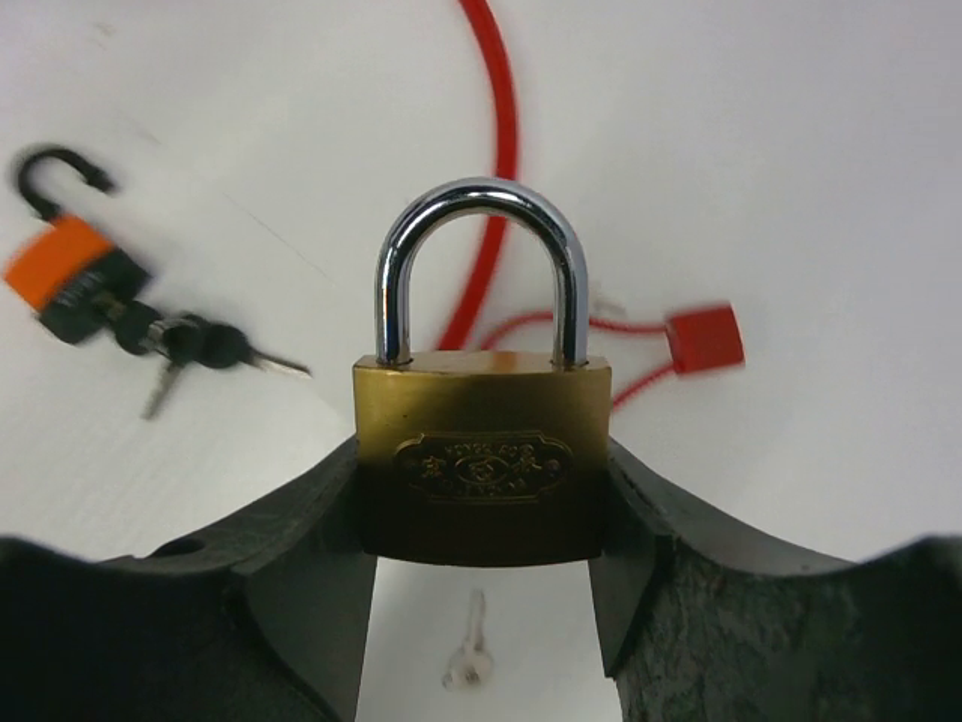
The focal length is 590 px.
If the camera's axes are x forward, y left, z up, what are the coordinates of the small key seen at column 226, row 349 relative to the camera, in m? (0.270, 0.120, 0.008)
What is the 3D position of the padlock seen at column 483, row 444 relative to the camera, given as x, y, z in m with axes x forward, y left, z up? (0.109, 0.001, -0.014)
